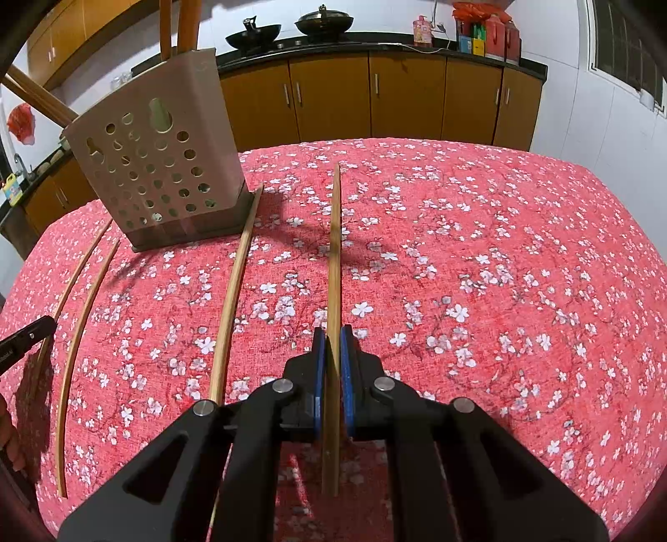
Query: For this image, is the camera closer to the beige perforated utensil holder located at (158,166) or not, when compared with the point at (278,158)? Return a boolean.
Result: True
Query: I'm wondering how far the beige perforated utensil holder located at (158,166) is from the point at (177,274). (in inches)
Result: About 3.2 in.
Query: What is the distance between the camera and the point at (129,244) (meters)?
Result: About 0.205 m.
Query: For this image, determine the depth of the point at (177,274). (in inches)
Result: About 6.7 in.
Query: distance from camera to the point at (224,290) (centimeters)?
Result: About 15.6 cm.
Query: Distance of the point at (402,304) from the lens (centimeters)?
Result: About 14.0 cm.
